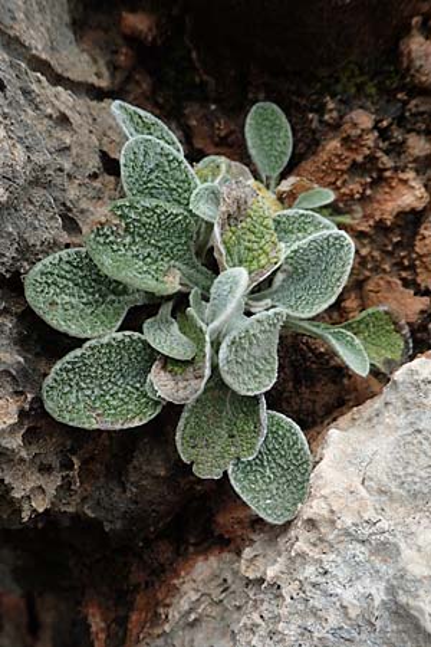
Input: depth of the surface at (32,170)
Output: 0.388 m.
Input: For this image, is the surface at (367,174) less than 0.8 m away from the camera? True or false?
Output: True.
